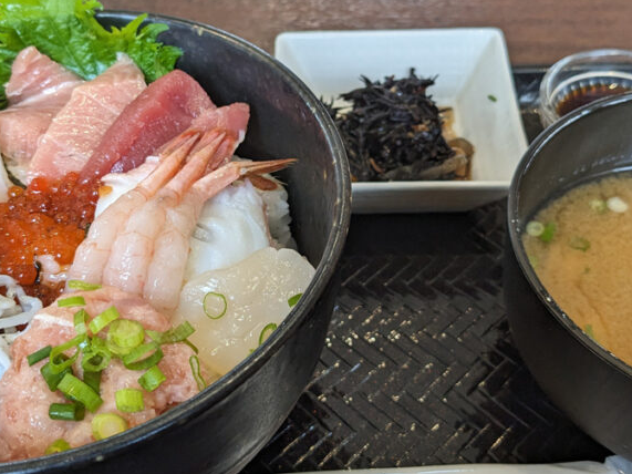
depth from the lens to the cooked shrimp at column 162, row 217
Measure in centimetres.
25.5 centimeters
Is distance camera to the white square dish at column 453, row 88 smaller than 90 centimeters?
yes
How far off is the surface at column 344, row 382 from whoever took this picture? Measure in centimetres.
28.8 centimeters
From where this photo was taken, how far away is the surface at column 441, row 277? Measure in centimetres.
31.9 centimeters
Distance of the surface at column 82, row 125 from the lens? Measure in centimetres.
29.4 centimeters
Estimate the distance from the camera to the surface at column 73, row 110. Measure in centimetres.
29.5 centimeters
